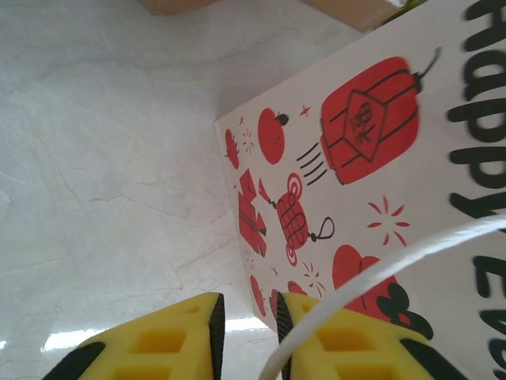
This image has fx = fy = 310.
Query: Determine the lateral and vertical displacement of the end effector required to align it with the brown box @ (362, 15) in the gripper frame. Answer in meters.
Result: 0.130 meters to the right / 0.098 meters up
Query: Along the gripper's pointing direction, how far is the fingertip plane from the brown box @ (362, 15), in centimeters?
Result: 33.6 centimeters
